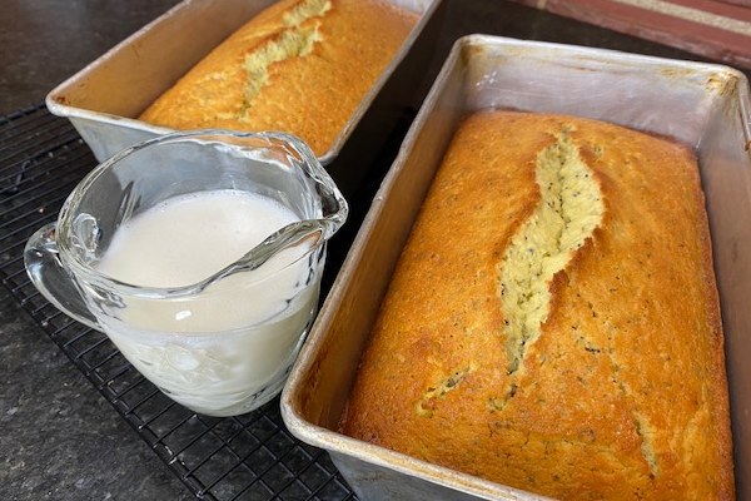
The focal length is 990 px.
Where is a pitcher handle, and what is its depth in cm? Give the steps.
Pixel: (55, 276)
Edge pixels: (31, 236), (97, 330)
Apparent size = √((97 - 31)² + (330 - 236)²) = 115 px
Physical size ≈ 4.1 cm
Distance from the camera = focal length · physical size / apparent size = 990 · 4.1 / 115 = 35.3 cm
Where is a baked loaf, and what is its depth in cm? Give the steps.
Pixel: (556, 317)
Edge pixels: (526, 114), (582, 497)
Apparent size = √((582 - 526)² + (497 - 114)²) = 387 px
Physical size ≈ 14.4 cm
Distance from the camera = focal length · physical size / apparent size = 990 · 14.4 / 387 = 36.8 cm
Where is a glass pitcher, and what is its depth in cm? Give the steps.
Pixel: (212, 311)
Edge pixels: (26, 263), (322, 268)
Apparent size = √((322 - 26)² + (268 - 263)²) = 296 px
Physical size ≈ 10.5 cm
Distance from the camera = focal length · physical size / apparent size = 990 · 10.5 / 296 = 35.1 cm
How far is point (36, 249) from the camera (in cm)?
35.6
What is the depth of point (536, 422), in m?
0.34
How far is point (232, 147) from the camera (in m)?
0.38
